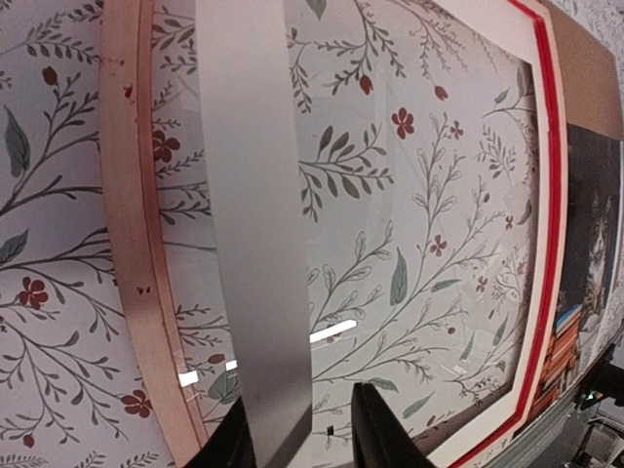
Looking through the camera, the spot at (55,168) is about 0.111 m away.
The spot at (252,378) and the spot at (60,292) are 0.105 m apart.
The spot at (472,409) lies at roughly 0.254 m from the camera.
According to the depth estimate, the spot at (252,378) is 0.077 m from the camera.
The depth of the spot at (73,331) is 0.122 m.
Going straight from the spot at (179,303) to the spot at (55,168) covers 0.083 m.
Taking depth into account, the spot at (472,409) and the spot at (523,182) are 0.209 m apart.
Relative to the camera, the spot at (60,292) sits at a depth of 0.118 m.
